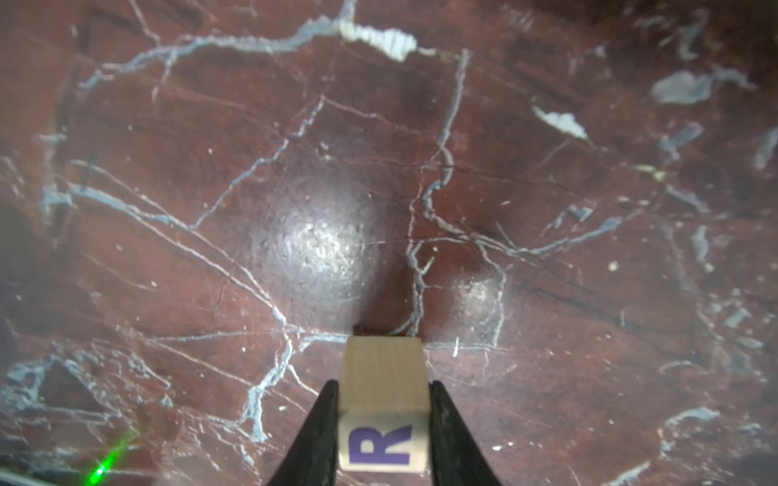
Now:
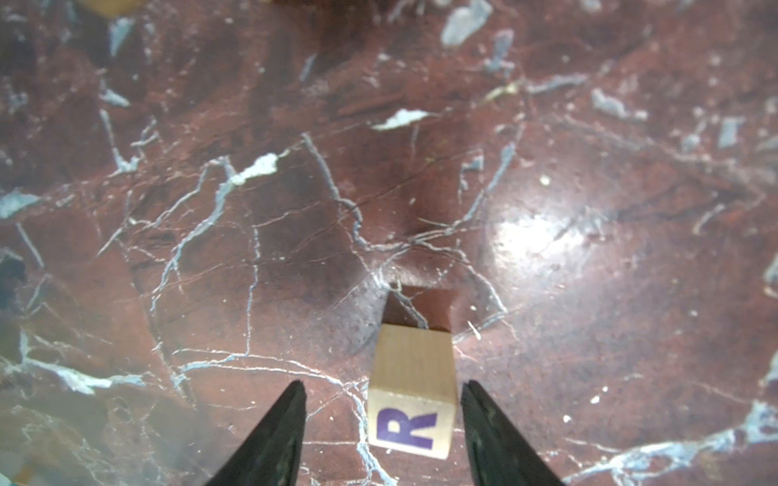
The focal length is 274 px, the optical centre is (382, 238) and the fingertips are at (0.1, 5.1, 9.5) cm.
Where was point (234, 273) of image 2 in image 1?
[251, 129]
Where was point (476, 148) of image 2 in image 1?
[593, 200]
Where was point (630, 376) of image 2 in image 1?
[535, 443]
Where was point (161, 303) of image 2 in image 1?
[105, 88]
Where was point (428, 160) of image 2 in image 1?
[550, 178]
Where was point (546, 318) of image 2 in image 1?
[518, 370]
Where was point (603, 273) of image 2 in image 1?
[585, 361]
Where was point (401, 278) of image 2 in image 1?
[433, 263]
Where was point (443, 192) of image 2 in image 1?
[536, 217]
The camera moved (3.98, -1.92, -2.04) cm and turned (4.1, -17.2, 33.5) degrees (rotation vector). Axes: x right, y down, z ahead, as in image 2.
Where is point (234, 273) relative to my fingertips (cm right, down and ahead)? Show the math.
In image 1: (251, 129)
Lens distortion: small
With the camera's turn undone = (251, 129) rotated by (-4.1, 17.2, -33.5) degrees = (312, 218)
Shift in x = 312 − 234 = 78 px
Pixels from centre = 312 − 382 = -70 px
Depth = (focal length × move right − pixels from centre × move ahead) ÷ shift = (274 × 3.98 − (-70) × (-2.04)) ÷ 78 = (1090.52 − 142.8) ÷ 78 = 947.72 ÷ 78 = 12.2 cm
Right of the camera ≈ -6.7 cm
Down from the camera ≈ 1.4 cm
From the fingertips = (right, down, depth) − fingertips = (-6.7, 1.4, 12.2) − (0.1, 5.1, 9.5) = (-6.8, -3.7, 2.7) cm
Would closing now pinch that exact spot? no
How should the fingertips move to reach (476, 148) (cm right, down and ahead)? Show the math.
In image 1: (593, 200)
Lens distortion: small
With the camera's turn undone = (593, 200) rotated by (-4.1, 17.2, -33.5) degrees = (677, 40)
Shift in x = 677 − 476 = 201 px
Pixels from centre = 677 − 382 = 295 px
Depth = (focal length × move right − pixels from centre × move ahead) ÷ shift = (274 × 3.98 − 295 × (-2.04)) ÷ 201 = (1090.52 − (-601.8)) ÷ 201 = 1692.32 ÷ 201 = 8.4 cm
Right of the camera ≈ 2.9 cm
Down from the camera ≈ -2.6 cm
From the fingertips = (right, down, depth) − fingertips = (2.9, -2.6, 8.4) − (0.1, 5.1, 9.5) = (2.8, -7.7, -1.1) cm
Would closing now pinch that exact spot? no
